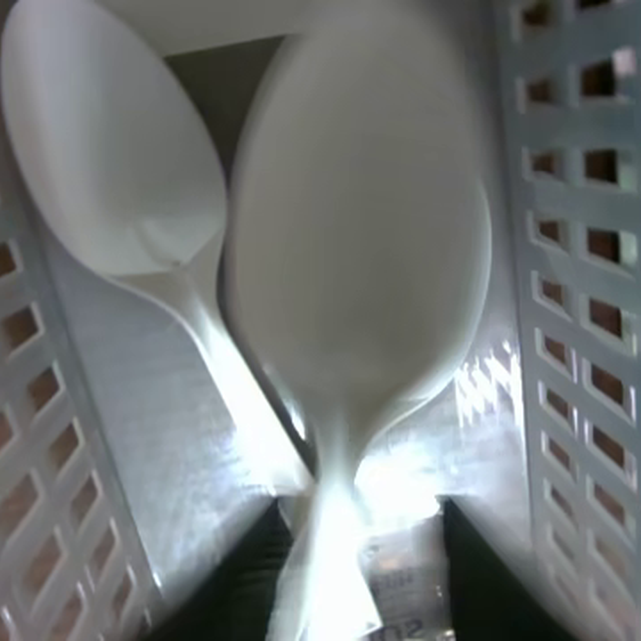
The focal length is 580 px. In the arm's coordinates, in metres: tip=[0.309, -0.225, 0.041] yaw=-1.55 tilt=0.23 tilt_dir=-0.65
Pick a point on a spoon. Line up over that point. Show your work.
Spoon: pixel (360, 234)
Spot straight below the gripper: (324, 414)
Error right in the image ≈ 0.008 m
Error up in the image ≈ 0.042 m
Image right, in the arm's axes = (cos(yaw), sin(yaw)) = (cos(-1.55), sin(-1.55)) = (0.021, -1.000)
Image up, in the arm's axes = (-sin(yaw), cos(yaw)) = (1.000, 0.021)
Move = error right * image right + error up * image up = 0.008 * (0.021, -1.000) + 0.042 * (1.000, 0.021) = (0.042, -0.007) m
Target = tip + move = (0.309, -0.225) + (0.042, -0.007) = (0.351, -0.232) m
Distance to move = sqrt(0.042^2 + (-0.007)^2) = 0.043 m
Already lined up (within 0.02 m)? 0.043 >= 0.02, so no
